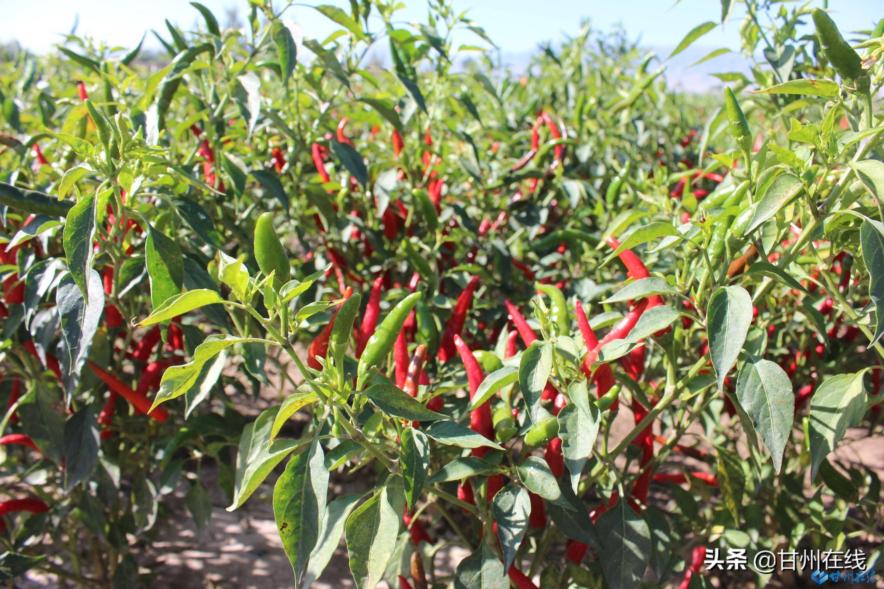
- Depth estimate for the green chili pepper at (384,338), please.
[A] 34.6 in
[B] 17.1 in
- [B]
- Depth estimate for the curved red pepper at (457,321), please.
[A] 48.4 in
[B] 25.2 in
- [B]
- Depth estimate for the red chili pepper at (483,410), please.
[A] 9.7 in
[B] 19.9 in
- [B]
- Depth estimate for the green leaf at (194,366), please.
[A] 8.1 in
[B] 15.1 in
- [B]
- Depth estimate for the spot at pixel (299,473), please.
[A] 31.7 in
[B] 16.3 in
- [B]
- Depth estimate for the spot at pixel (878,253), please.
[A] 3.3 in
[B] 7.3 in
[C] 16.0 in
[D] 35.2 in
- [C]
